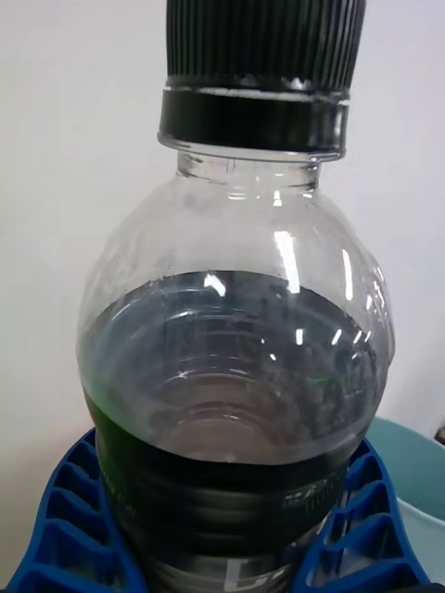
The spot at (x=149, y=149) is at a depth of twenty-five centimetres.
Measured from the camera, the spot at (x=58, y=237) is twenty-three centimetres away.
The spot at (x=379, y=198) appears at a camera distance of forty-four centimetres.
